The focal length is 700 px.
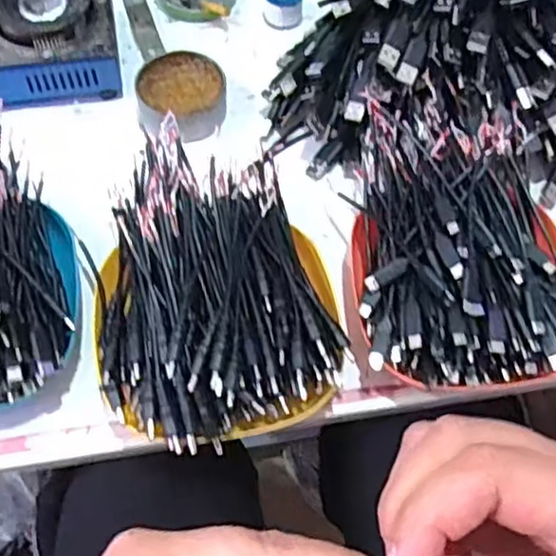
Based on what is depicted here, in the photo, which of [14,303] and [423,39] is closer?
[14,303]

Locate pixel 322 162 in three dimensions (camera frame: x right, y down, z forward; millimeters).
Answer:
(31, -81, 492)

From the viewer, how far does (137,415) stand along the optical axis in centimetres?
37.4

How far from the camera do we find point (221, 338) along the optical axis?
372mm

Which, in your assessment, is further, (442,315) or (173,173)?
(173,173)

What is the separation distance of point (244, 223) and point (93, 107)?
177 mm

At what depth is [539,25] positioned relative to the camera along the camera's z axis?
18.01 inches

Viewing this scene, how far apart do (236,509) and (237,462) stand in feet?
0.096

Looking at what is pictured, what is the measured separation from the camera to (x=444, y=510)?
0.190 metres

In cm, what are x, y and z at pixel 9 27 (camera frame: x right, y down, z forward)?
(-18.6, -17.3, 48.6)

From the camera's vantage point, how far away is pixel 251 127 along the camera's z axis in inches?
20.22

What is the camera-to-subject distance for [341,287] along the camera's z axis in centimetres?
45.9

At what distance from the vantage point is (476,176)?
1.364 ft

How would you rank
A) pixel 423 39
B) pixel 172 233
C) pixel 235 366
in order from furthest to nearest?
1. pixel 423 39
2. pixel 172 233
3. pixel 235 366

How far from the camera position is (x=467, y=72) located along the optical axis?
455 millimetres

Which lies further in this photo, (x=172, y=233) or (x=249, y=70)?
(x=249, y=70)

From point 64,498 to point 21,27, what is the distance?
0.316 meters

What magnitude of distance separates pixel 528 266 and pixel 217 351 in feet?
0.606

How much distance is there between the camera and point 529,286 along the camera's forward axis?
398 millimetres

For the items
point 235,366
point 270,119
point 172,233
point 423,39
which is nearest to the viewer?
point 235,366

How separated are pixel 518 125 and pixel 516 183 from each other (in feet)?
0.141

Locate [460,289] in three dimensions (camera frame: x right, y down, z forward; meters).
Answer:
(0.099, 0.006, 0.380)

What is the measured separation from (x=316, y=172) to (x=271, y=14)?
0.160 meters
